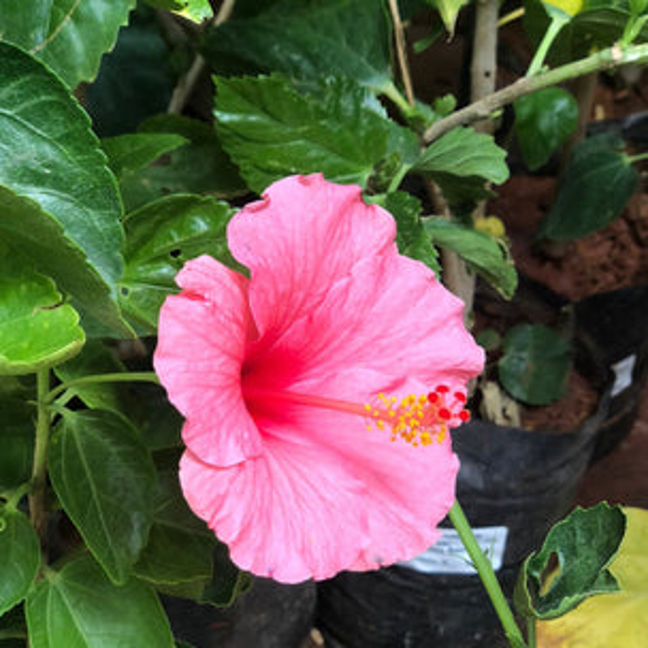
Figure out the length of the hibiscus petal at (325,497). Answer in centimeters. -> 7.7 cm
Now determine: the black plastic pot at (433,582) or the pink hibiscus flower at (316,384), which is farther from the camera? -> the black plastic pot
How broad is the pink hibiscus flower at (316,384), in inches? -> 4.6 in
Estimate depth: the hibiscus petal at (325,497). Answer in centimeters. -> 52.5 cm
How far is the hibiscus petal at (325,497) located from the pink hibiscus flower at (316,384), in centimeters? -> 3.7 cm
